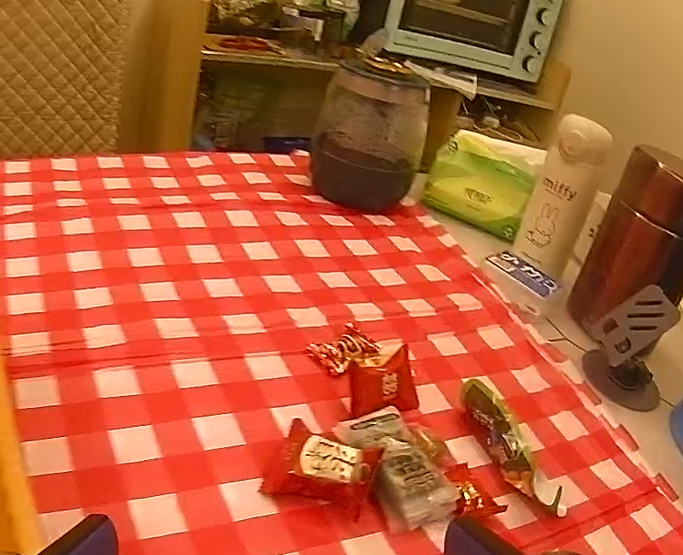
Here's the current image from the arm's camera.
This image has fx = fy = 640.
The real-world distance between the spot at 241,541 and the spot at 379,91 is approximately 51.0 cm.
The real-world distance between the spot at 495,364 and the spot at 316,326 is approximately 16.0 cm.
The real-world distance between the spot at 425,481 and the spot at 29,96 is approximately 113.9 cm.
